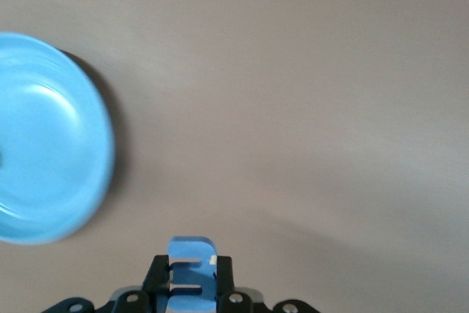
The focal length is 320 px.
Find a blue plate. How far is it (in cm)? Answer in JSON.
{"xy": [32, 155], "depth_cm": 32.1}
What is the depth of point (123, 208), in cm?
32.0
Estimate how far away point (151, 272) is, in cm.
14.1
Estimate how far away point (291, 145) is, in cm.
29.2
